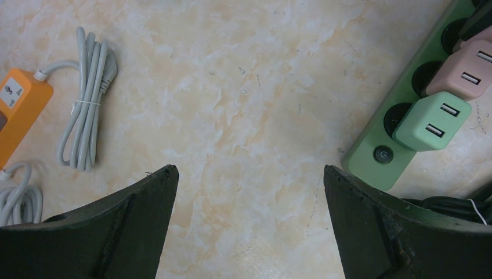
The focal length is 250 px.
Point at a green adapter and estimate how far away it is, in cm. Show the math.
Pixel: (436, 116)
Edge pixels: (413, 149), (451, 94)
Apparent size = √((451 - 413)² + (149 - 94)²) = 67 px
Physical size ≈ 4.7 cm
Distance from the camera = focal length × physical size / apparent size = 250 × 4.7 / 67 = 17.5 cm
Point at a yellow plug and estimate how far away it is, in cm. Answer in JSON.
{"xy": [26, 93], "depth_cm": 33.7}
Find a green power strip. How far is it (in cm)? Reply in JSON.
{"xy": [380, 174], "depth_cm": 23.0}
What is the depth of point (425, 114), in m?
0.18
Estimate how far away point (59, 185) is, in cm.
35.0
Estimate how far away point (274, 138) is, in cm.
28.4
